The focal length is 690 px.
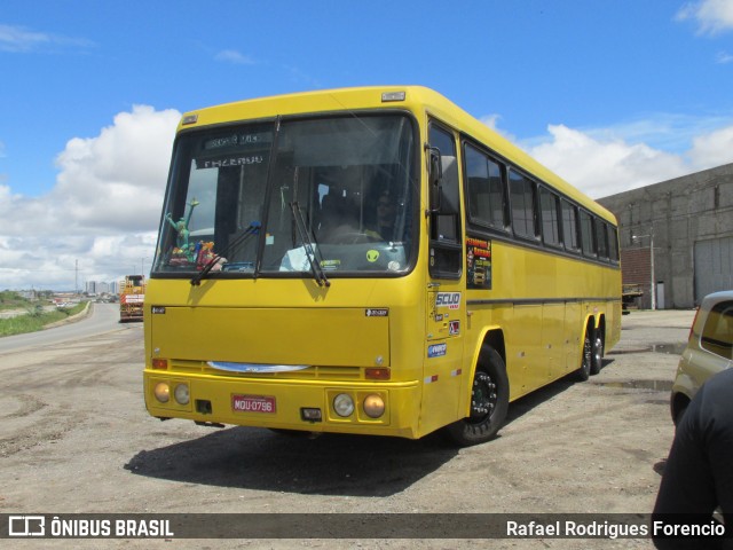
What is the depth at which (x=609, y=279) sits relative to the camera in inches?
593

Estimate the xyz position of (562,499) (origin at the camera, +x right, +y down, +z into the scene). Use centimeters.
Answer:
(157, 179, 550)

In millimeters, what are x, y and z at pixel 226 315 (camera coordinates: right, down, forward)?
(-1216, 352, 5969)

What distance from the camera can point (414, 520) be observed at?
16.5ft

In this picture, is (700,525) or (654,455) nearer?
(700,525)

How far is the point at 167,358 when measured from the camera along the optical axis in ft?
20.7

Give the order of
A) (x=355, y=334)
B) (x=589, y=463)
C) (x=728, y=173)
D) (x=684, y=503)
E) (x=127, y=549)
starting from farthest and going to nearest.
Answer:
(x=728, y=173)
(x=589, y=463)
(x=355, y=334)
(x=127, y=549)
(x=684, y=503)

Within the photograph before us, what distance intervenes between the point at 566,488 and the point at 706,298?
6.89 ft

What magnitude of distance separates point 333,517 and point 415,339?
1.50 metres

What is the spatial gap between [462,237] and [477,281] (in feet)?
1.97

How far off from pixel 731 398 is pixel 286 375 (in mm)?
4246

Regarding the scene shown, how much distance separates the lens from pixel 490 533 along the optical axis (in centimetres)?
478

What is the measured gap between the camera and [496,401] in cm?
750

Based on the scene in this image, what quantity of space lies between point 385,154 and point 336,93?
0.80m

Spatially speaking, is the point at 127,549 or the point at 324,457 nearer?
the point at 127,549

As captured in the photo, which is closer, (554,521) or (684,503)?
(684,503)

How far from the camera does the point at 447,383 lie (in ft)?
20.3

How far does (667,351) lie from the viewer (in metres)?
18.7

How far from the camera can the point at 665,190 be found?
52750 millimetres

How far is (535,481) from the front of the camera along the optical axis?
19.6 feet

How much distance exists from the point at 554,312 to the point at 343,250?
17.3ft

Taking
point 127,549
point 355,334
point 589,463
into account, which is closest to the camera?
point 127,549

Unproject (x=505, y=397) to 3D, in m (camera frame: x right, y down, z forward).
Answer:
(1.53, 1.34, 7.57)
